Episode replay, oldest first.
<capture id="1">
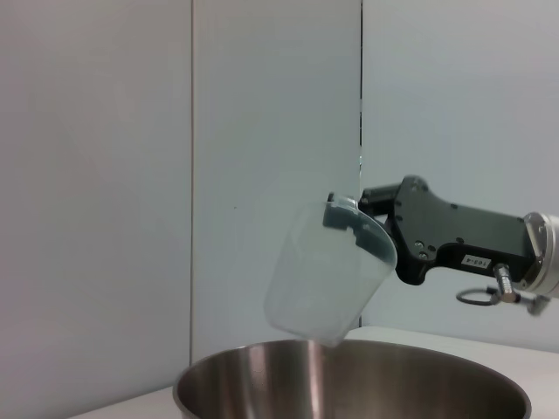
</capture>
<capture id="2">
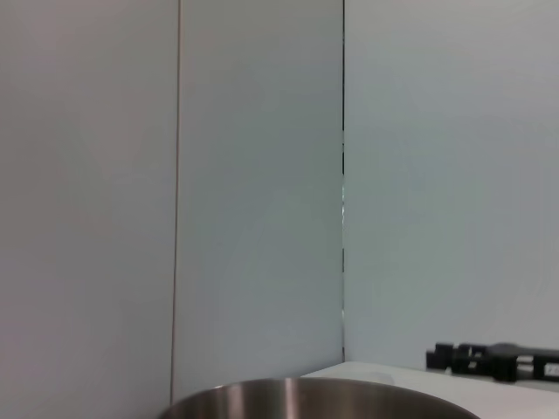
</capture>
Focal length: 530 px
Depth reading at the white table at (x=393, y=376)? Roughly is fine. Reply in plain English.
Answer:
Maybe 33 inches.
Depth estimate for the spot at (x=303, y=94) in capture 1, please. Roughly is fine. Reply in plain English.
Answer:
It's about 33 inches away.
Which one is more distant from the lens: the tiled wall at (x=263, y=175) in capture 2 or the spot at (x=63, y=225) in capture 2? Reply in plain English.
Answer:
The tiled wall at (x=263, y=175) in capture 2, it's more distant.
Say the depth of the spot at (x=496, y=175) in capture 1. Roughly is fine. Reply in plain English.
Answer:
Approximately 32 inches.
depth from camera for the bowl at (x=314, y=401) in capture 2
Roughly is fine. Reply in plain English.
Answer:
Approximately 18 inches.
